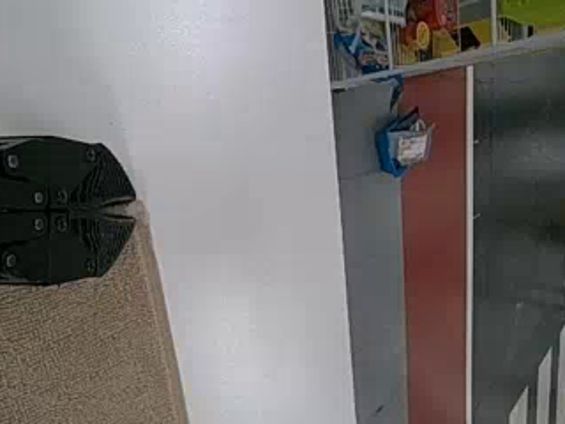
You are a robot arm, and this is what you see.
**Question:** What distance is the surface at (449, 98) from the camera at? Measure in metres.
**Answer:** 2.33 metres or so.

**Question:** Tell me how far into the scene the surface at (535, 108) sits, measured from the camera. Measure in metres.
**Answer:** The surface at (535, 108) sits about 3.59 metres away.

**Question:** Tell me which of the surface at (417, 285) and the surface at (548, 375) is more distant from the lens.
**Answer:** The farther one is the surface at (548, 375).

**Question:** How far off is the surface at (548, 375) from the surface at (422, 297)? Measure in metres.
**Answer:** Roughly 3.78 metres.

**Question:** The surface at (385, 122) nearer to the lens than the surface at (422, 297)? True or false?
**Answer:** True.

**Question:** How far back from the lens is the surface at (468, 352)? Measure in metres.
**Answer:** Approximately 2.90 metres.

**Question:** What distance is there between the surface at (468, 352) and the surface at (535, 108)? Measure in metres.
**Answer:** approx 2.28 metres

